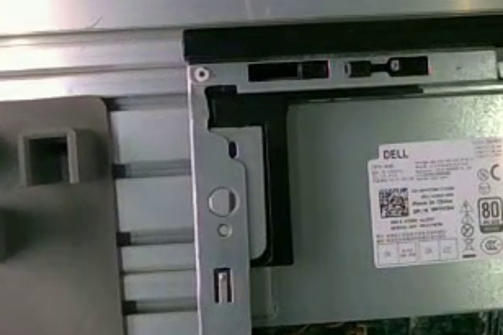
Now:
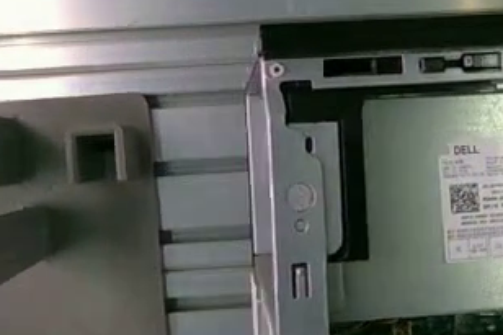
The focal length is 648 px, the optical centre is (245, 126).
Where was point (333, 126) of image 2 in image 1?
[257, 131]
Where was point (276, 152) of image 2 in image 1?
[199, 157]
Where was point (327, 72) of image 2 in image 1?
[252, 77]
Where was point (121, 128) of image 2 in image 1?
[74, 131]
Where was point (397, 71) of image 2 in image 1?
[323, 75]
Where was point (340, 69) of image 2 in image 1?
[265, 74]
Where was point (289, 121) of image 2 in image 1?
[212, 126]
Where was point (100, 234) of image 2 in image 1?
[58, 236]
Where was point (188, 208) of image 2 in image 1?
[146, 210]
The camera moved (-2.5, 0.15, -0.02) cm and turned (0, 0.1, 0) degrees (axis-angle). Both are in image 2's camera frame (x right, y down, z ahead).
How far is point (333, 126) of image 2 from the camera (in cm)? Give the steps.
Same point in image 1: (257, 131)
Lens distortion: small
Corrected for the turn = (257, 131) rotated by (0, -0.1, 0) degrees = (256, 131)
Disparity in x = 256 - 333 = -77 px
Pixels from centre = 256 - 245 = 11 px
Depth = (focal length * move right - pixels from centre * move ahead) / disparity = (648 * (-2.5) - 11 * (-0.02)) / (-77) = (-1620 - (-0.22)) / (-77) = -1619.78 / (-77) = 21.0 cm
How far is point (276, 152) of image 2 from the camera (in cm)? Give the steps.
Same point in image 1: (199, 157)
Lens distortion: small
Corrected for the turn = (199, 157) rotated by (0, -0.1, 0) degrees = (198, 157)
Disparity in x = 198 - 276 = -78 px
Pixels from centre = 198 - 245 = -47 px
Depth = (focal length * move right - pixels from centre * move ahead) / disparity = (648 * (-2.5) - (-47) * (-0.02)) / (-78) = (-1620 - 0.94) / (-78) = -1620.94 / (-78) = 20.8 cm
